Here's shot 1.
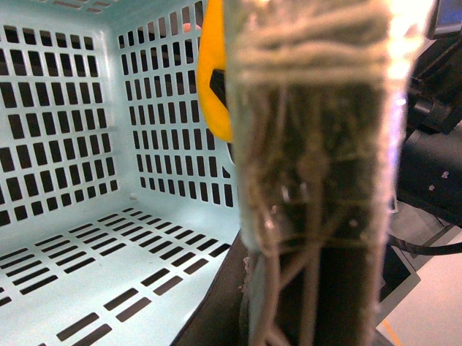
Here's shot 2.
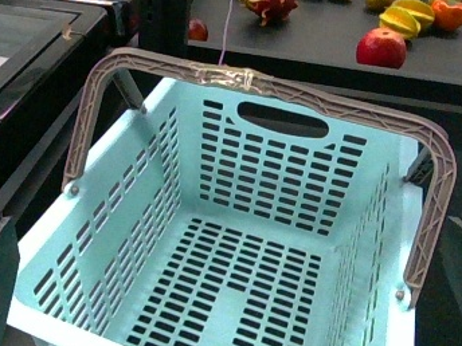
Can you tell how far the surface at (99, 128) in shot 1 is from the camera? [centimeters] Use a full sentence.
Relative to the camera, the surface at (99, 128) in shot 1 sits at a depth of 31.3 cm.
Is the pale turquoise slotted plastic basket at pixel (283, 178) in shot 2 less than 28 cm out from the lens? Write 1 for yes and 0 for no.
0
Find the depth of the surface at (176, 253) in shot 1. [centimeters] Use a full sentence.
The distance between the lens and the surface at (176, 253) in shot 1 is 24.3 cm.
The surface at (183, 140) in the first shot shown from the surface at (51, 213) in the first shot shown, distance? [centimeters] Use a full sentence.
Taking depth into account, the surface at (183, 140) in the first shot shown and the surface at (51, 213) in the first shot shown are 15.0 cm apart.
